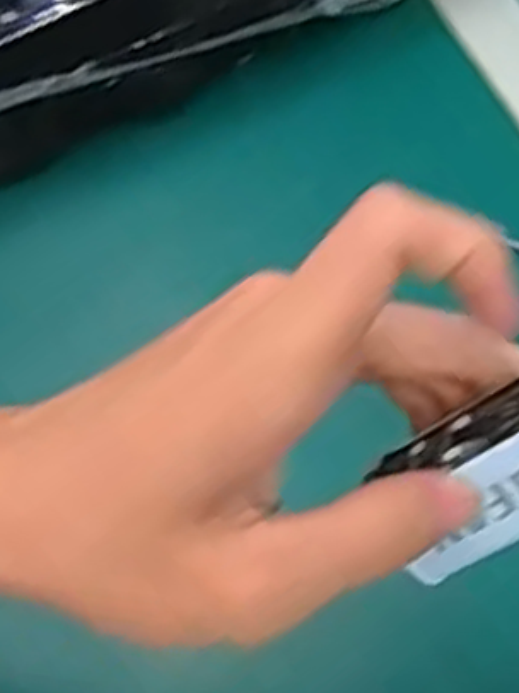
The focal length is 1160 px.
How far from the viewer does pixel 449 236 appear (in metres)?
0.245

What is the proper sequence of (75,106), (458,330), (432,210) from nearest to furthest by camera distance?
1. (432,210)
2. (458,330)
3. (75,106)

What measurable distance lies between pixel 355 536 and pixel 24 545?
7.5 cm

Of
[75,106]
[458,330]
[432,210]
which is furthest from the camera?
[75,106]

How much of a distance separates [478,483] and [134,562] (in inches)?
3.22

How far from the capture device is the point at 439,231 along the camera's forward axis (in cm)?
24.4

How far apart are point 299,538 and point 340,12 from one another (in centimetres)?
40.6

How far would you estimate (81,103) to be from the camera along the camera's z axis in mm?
562

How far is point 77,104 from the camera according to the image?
562mm

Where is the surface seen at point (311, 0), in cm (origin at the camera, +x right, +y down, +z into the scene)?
(2.7, -17.5, 58.7)

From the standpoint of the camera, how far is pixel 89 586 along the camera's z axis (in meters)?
0.265

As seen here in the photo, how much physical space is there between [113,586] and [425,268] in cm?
9.8

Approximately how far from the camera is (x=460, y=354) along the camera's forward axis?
277 millimetres

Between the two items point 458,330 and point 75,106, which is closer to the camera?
point 458,330

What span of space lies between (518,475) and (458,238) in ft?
0.202

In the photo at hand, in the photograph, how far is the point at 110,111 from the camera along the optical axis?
1.883 feet

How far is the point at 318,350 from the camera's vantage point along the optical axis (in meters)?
0.248

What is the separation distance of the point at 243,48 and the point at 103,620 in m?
0.385

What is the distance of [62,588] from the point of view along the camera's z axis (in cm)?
26.7

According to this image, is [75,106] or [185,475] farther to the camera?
[75,106]

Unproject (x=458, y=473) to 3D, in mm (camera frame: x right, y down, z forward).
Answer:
(47, 30, 273)

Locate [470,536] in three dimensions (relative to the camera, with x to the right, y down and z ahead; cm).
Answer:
(5.3, 4.8, 28.7)
